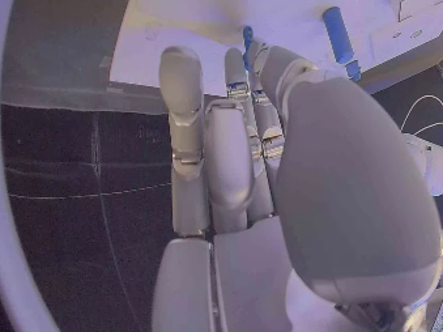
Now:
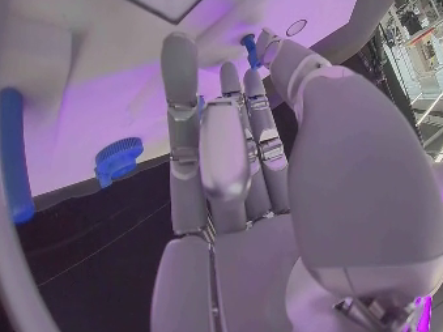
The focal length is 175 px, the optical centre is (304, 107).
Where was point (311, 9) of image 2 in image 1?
[424, 25]
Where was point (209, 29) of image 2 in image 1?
[390, 25]
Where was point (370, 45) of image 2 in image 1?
out of view
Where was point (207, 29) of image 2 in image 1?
[389, 25]
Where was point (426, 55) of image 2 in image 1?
out of view
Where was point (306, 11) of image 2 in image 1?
[422, 26]
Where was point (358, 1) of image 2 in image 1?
out of view
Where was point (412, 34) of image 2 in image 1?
out of view
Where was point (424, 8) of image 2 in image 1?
out of view
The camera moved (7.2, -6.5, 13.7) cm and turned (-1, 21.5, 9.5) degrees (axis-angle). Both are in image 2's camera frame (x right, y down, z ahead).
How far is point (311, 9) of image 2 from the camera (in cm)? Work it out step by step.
Same point in image 1: (424, 25)
Lens distortion: too large to triangulate
Depth ~ 15.5 cm
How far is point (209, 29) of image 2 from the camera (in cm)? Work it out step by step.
Same point in image 1: (390, 25)
Lens distortion: too large to triangulate
Depth ~ 9.4 cm
